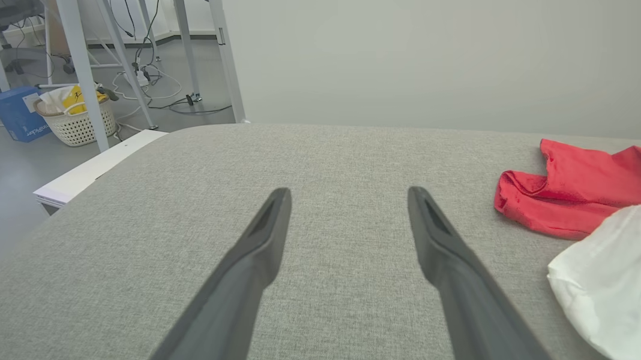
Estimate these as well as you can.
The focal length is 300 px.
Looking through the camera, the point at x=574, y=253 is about 19.6 cm away.
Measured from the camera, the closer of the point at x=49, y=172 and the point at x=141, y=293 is the point at x=141, y=293.
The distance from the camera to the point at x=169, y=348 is 5.6 cm.
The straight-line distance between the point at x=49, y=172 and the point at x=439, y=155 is 136.0 cm.
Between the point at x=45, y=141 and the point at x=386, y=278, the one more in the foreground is the point at x=386, y=278.
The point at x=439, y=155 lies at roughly 34.1 cm from the camera.
